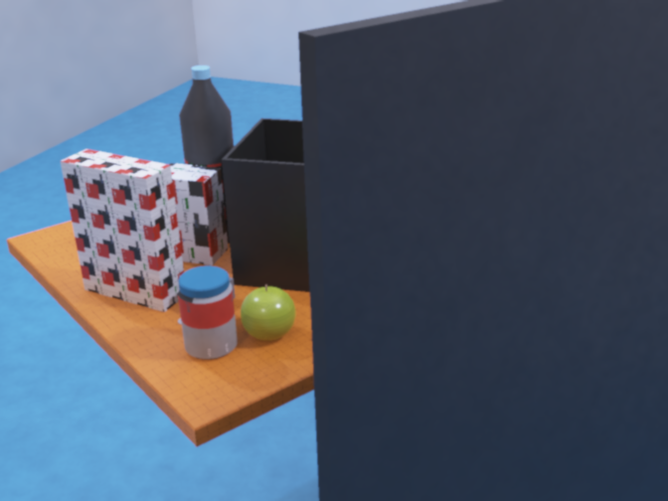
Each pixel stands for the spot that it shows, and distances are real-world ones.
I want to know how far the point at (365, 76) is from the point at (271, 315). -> ~2.0 ft
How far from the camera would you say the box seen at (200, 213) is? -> ~4.5 ft
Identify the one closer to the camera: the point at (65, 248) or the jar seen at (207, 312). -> the jar seen at (207, 312)
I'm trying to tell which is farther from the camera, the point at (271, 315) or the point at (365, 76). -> the point at (271, 315)
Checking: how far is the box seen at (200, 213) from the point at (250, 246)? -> ~0.4 ft
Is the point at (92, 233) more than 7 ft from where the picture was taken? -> no
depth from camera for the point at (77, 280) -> ~4.5 ft
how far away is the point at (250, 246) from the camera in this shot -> ~4.3 ft
